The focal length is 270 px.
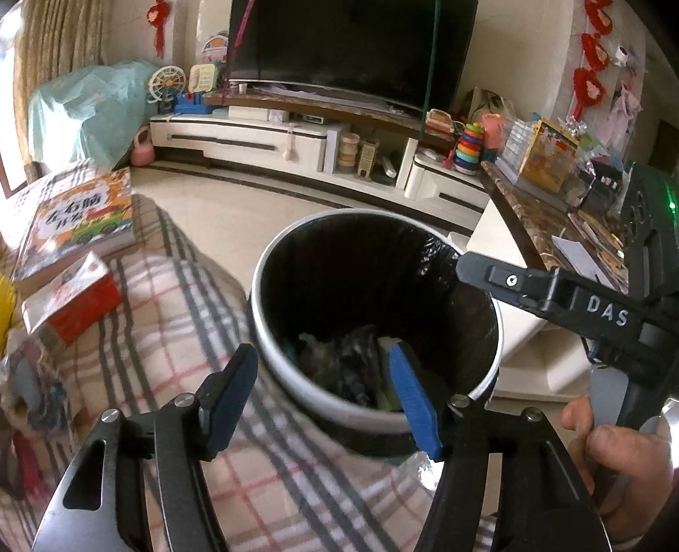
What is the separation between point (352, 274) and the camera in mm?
289

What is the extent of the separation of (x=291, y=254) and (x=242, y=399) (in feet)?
0.51

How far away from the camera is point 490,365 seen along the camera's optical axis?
0.17m

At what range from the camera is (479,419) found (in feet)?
0.21

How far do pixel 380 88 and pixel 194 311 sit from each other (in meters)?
1.30

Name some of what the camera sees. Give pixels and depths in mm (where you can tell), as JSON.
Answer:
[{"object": "round trash bin", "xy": [264, 337], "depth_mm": 154}, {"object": "picture book", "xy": [82, 217]}, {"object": "marble-topped table", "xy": [552, 222], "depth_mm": 569}, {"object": "plaid cloth", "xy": [157, 324], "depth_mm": 154}]

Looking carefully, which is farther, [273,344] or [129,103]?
[129,103]

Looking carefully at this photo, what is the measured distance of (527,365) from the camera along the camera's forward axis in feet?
2.15

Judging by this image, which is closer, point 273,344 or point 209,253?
point 273,344

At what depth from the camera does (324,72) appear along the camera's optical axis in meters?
1.06

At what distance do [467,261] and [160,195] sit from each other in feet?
4.78

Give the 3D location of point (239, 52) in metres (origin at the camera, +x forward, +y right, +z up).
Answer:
(1.017, -0.504, 1.195)

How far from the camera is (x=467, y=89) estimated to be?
1063 millimetres

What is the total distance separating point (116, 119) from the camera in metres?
0.98

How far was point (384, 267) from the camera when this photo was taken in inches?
11.38

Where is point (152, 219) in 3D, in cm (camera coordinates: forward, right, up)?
(24.7, -20.6, 6.3)

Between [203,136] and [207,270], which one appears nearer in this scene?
[207,270]

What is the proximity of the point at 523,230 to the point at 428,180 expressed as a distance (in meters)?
0.68
